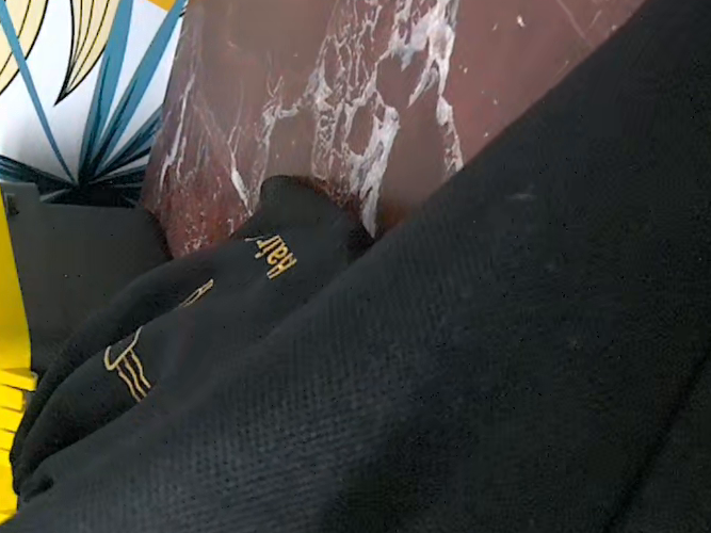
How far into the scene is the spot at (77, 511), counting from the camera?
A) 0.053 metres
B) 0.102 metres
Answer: B) 0.102 metres
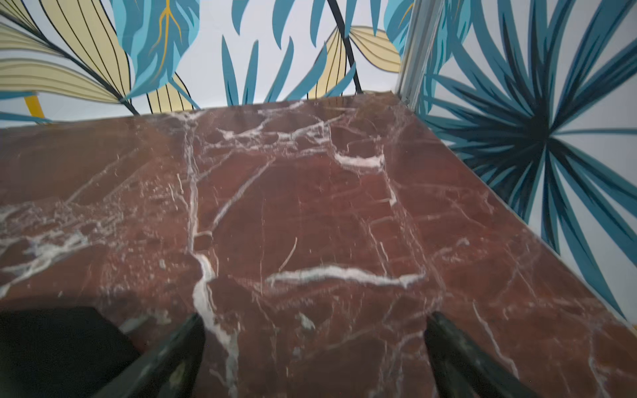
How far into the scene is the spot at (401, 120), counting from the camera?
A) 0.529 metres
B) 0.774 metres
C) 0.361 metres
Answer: C) 0.361 metres
